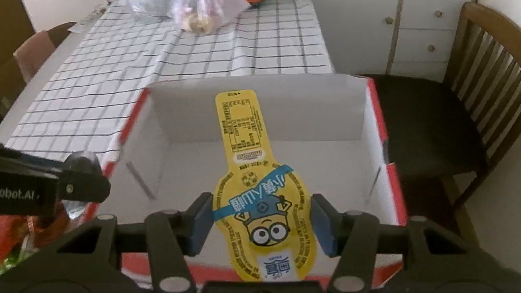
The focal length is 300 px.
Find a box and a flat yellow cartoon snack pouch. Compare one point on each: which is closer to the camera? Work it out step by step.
Box: pixel (392, 194), depth ≈ 22.1 cm
Flat yellow cartoon snack pouch: pixel (258, 190), depth ≈ 14.3 cm
Compare the depths: 14.3 < 22.1
Closer: flat yellow cartoon snack pouch
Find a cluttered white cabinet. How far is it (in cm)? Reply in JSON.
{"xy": [388, 20], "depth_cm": 81.0}
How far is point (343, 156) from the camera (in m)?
0.373
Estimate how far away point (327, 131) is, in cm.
37.8
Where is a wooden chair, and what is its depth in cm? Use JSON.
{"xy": [495, 83], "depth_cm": 68.9}
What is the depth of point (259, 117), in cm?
16.1
